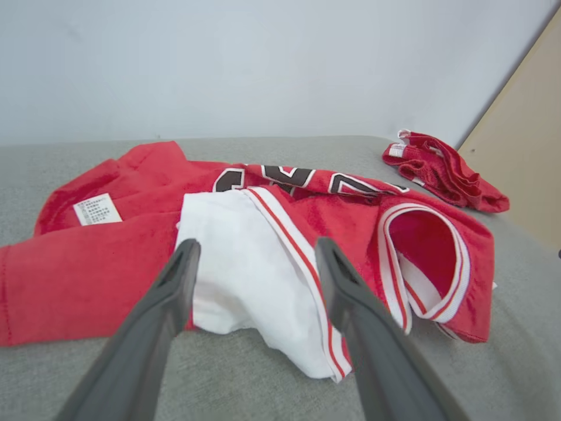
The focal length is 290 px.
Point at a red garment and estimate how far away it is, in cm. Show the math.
Pixel: (429, 163)
Edges: (395, 143), (508, 208)
Size in pixels = sqrt((508 - 395)**2 + (208 - 143)**2) = 130 px
Real size ~ 20.1 cm
Distance from the camera = focal length * real size / size in pixels = 290 * 20.1 / 130 = 44.8 cm
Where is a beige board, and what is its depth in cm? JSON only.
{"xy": [544, 147], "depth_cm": 101.6}
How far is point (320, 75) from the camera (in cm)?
68.1
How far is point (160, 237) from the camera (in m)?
0.200
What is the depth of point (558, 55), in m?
0.934
